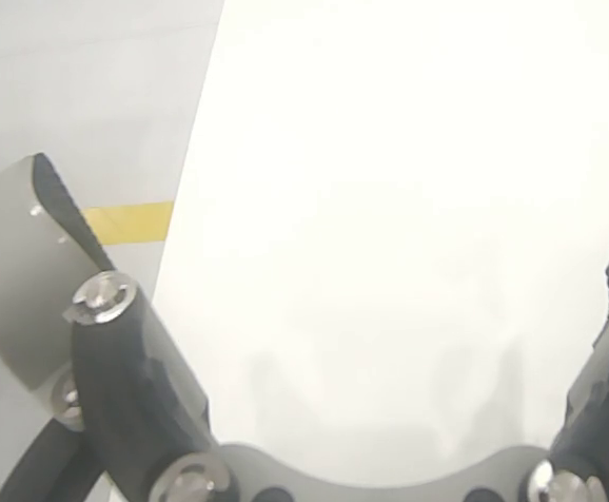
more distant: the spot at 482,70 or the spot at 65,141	The spot at 65,141
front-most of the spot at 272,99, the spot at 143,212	The spot at 272,99
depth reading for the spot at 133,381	8 cm
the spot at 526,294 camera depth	26 cm
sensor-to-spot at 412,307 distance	28 cm
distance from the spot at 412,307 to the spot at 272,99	19 cm
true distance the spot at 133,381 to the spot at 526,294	23 cm
